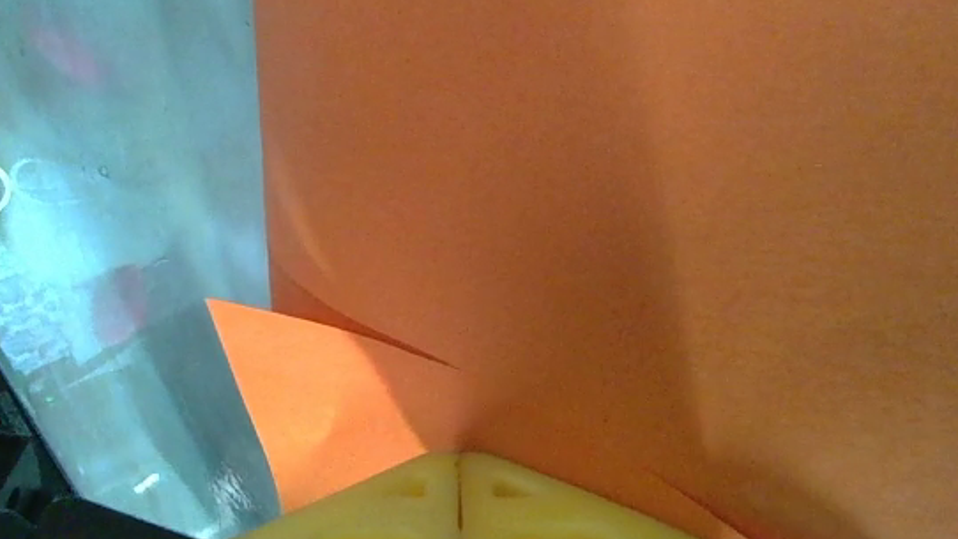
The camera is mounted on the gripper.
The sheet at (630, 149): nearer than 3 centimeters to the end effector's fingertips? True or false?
False.

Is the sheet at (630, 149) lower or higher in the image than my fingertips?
Higher.

